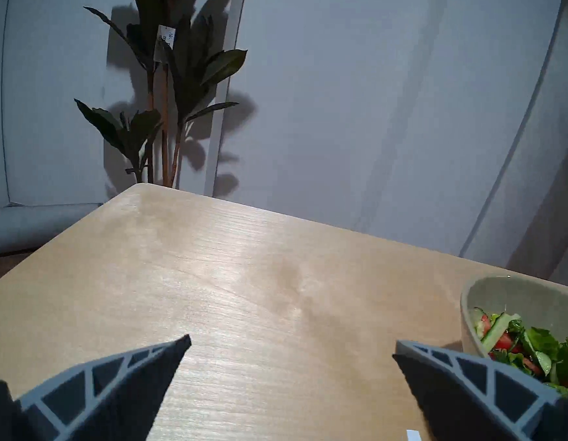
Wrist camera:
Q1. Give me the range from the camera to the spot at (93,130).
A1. It's about 62.9 inches away.

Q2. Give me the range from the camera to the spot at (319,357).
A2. It's about 10.0 inches away.

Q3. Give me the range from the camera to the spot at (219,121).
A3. It's about 58.5 inches away.

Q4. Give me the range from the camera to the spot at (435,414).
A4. It's about 3.3 inches away.

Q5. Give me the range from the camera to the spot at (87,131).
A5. It's about 63.2 inches away.

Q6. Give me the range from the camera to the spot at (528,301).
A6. It's about 9.9 inches away.

